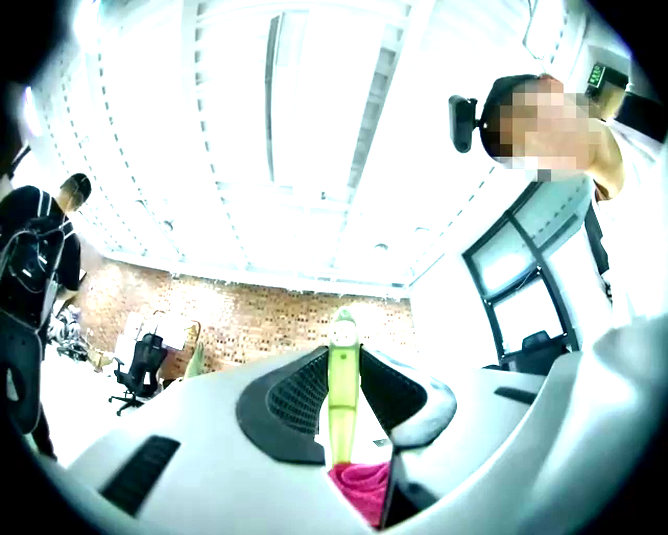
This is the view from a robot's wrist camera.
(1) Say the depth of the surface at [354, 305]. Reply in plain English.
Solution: Relative to the camera, the surface at [354, 305] sits at a depth of 2.94 metres.
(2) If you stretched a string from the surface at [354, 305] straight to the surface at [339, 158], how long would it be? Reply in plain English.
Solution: The Euclidean distance from the surface at [354, 305] to the surface at [339, 158] measures 2.42 metres.
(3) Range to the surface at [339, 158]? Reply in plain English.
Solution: The range from the camera to the surface at [339, 158] is 1.17 metres.
